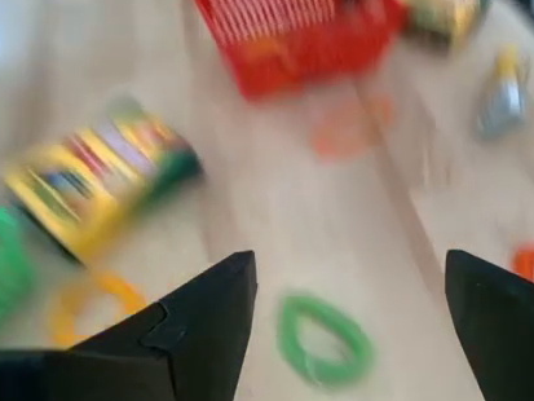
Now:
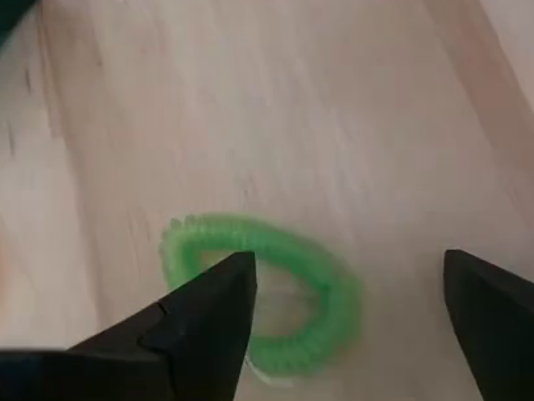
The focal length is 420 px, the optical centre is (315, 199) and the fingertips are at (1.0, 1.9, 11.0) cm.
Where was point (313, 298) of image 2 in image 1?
[349, 349]
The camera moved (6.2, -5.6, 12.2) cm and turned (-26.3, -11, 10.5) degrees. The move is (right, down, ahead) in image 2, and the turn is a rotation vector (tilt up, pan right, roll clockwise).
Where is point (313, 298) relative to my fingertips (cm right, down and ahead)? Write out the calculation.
In image 1: (349, 349)
Lens distortion: small
With the camera's turn undone = (349, 349) rotated by (26.3, 11, -10.5) degrees = (439, 136)
Shift in y = 136 - 298 = -162 px
Pixels from centre = 136 - 199 = -63 px
Depth = (focal length * move down - pixels from centre * move ahead) / shift = (420 * (-5.6) - (-63) * 12.2) / (-162) = (-2352 - (-768.6)) / (-162) = -1583.4 / (-162) = 9.8 cm
Right of the camera = (x - centre x) * depth / focal length = (313 - 315) * 9.8 / 420 = 0.0 cm
Down from the camera = (y - centre y) * depth / focal length = (298 - 199) * 9.8 / 420 = 2.3 cm
From the fingertips = (right, down, depth) - fingertips = (0.0, 2.3, 9.8) - (1.0, 1.9, 11.0) = (-1.0, 0.4, -1.2) cm
Would closing now pinch that exact spot? yes
